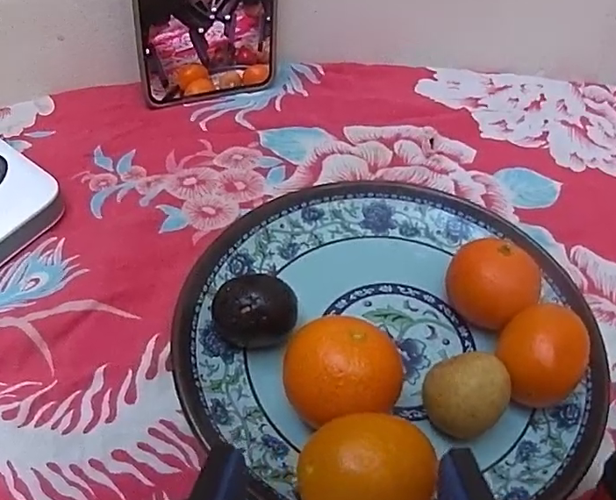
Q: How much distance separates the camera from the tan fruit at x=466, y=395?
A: Maybe 143 mm.
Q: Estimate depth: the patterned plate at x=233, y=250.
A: Depth: 197 mm.
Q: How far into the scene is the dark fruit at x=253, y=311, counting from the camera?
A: The dark fruit at x=253, y=311 sits about 165 mm away.
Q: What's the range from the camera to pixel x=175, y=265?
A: I'd estimate 203 mm.
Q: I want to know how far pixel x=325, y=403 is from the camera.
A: Pixel x=325, y=403 sits about 139 mm away.
